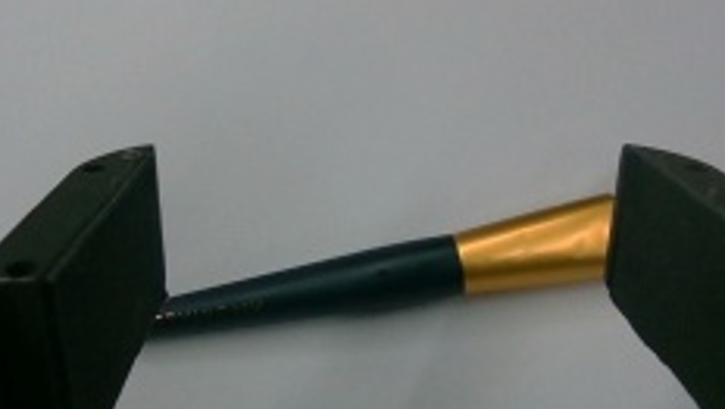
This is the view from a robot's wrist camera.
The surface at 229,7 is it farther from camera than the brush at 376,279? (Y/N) Y
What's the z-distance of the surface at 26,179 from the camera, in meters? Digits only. 0.229
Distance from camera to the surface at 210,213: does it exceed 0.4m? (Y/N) N
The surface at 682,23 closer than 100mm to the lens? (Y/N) N
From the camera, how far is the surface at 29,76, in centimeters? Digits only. 25.6
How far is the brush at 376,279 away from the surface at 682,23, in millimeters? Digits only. 151
